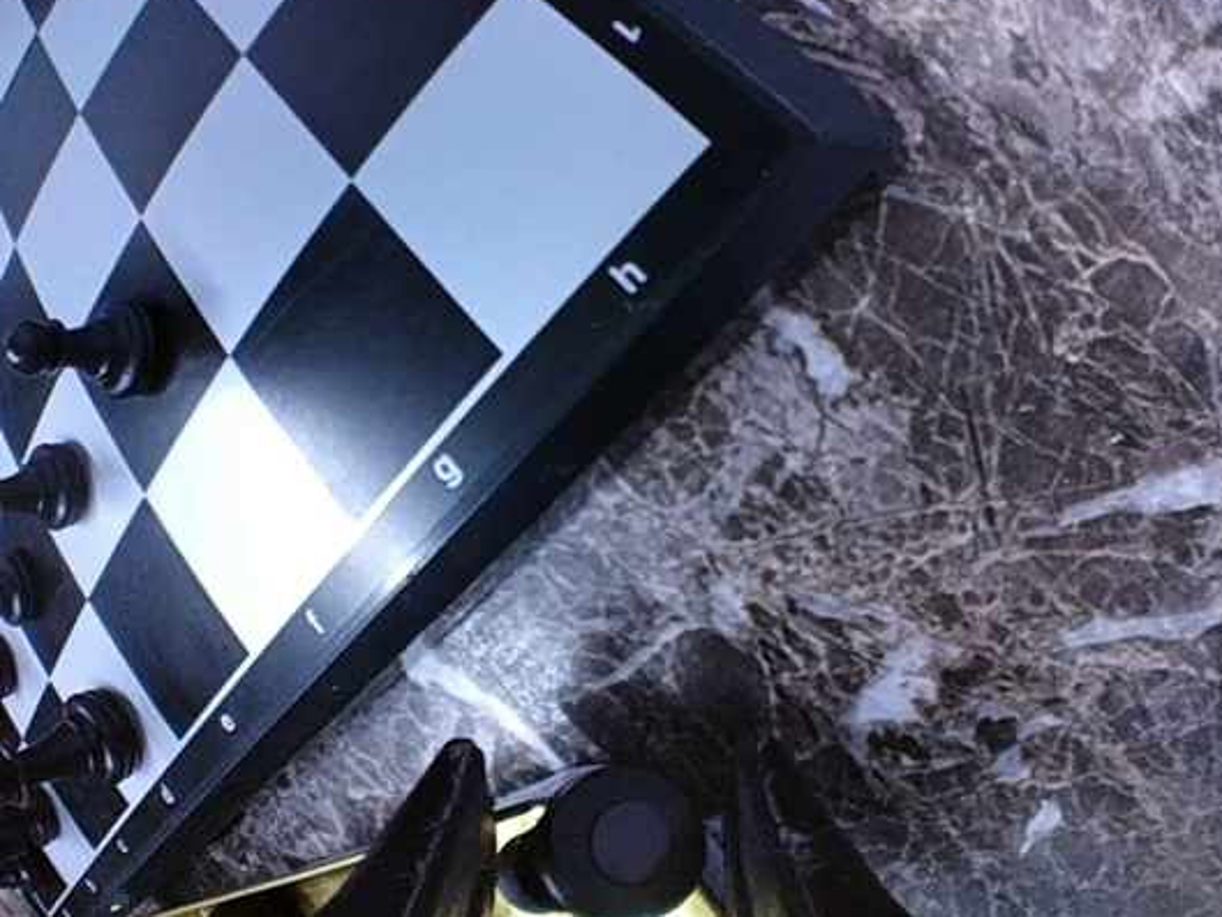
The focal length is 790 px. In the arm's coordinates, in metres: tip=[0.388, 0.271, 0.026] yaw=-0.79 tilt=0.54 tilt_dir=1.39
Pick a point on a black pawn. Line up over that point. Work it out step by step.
Black pawn: at (45, 488)
Spot straight below the gripper: (610, 776)
Offset right in the picture ≈ -0.098 m
Offset up in the picture ≈ 0.033 m
Picture right, in the arm's axes = (cos(yaw), sin(yaw)) = (cos(-0.79), sin(-0.79)) = (0.704, -0.710)
Picture up, in the arm's axes = (-sin(yaw), cos(yaw)) = (0.710, 0.704)
Move = offset right * picture right + offset up * picture up = -0.098 * (0.704, -0.710) + 0.033 * (0.710, 0.704) = (-0.046, 0.093) m
Target = tip + move = (0.388, 0.271) + (-0.046, 0.093) = (0.342, 0.364) m
Distance to move = sqrt((-0.046)^2 + 0.093^2) = 0.104 m
Lined up before moving (within 0.02 m)? 0.104 >= 0.02, so no
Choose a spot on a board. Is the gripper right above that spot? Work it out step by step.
Board: at (440, 162)
Spot straight below the gripper: (610, 776)
Offset right in the picture ≈ -0.019 m
Offset up in the picture ≈ 0.078 m
Picture right, in the arm's axes = (cos(yaw), sin(yaw)) = (cos(-0.79), sin(-0.79)) = (0.704, -0.710)
Picture up, in the arm's axes = (-sin(yaw), cos(yaw)) = (0.710, 0.704)
Move = offset right * picture right + offset up * picture up = -0.019 * (0.704, -0.710) + 0.078 * (0.710, 0.704) = (0.042, 0.068) m
Target = tip + move = (0.388, 0.271) + (0.042, 0.068) = (0.430, 0.339) m
Distance to move = sqrt(0.042^2 + 0.068^2) = 0.080 m
Lined up (within 0.02 m)? 0.080 >= 0.02, so no
